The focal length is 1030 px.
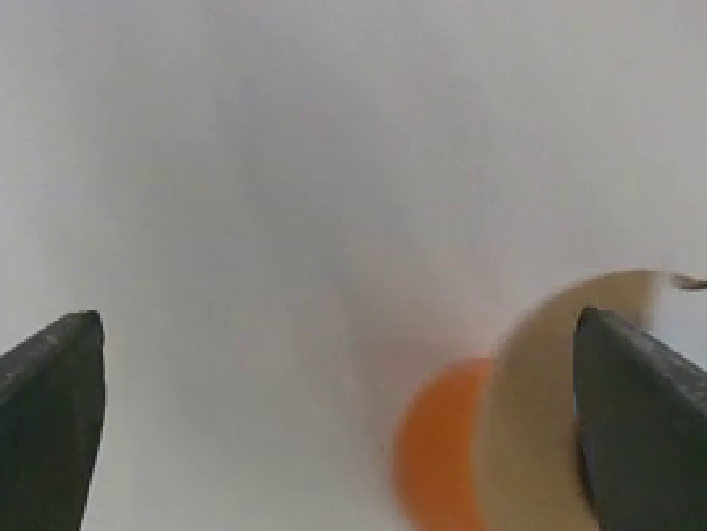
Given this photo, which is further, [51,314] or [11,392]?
[51,314]

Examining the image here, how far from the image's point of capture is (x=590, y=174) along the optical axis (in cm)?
49.2

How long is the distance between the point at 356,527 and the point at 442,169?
0.536 ft

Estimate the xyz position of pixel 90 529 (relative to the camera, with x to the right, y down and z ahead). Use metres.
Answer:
(-0.103, 0.103, 0.404)

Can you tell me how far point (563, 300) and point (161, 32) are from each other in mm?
231

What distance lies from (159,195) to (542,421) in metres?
0.20

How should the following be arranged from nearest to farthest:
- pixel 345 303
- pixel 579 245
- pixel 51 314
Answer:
1. pixel 51 314
2. pixel 345 303
3. pixel 579 245

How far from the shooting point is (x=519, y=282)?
0.47 m

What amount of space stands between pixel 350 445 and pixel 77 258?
0.14 meters

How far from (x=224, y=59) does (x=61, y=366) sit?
0.35 metres

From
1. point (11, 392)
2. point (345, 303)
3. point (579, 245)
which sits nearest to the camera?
point (11, 392)

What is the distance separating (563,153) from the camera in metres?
0.49

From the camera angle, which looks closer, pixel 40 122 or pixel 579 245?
pixel 40 122

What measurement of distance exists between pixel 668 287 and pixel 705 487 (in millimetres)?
156

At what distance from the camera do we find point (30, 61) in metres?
0.44

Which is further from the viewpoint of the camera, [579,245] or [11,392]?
[579,245]

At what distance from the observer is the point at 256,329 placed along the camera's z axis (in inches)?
17.21

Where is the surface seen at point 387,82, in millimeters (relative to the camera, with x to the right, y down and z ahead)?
(16, -85, 476)

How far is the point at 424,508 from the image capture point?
434mm

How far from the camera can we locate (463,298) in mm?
462

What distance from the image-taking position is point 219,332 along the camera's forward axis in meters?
0.43

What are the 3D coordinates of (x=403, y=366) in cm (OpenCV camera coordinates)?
(2.1, 4.4, 44.9)

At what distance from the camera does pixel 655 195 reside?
0.50 m
